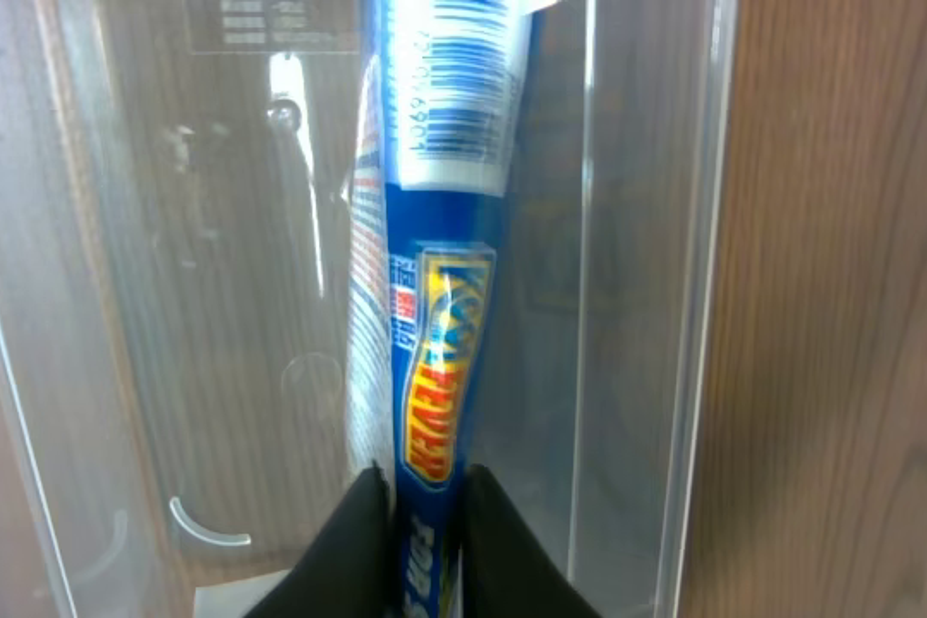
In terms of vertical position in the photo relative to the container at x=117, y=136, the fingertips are further down.
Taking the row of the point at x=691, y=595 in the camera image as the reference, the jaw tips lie above it.
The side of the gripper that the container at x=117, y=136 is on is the left.
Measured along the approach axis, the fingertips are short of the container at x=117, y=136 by 8.8 cm.
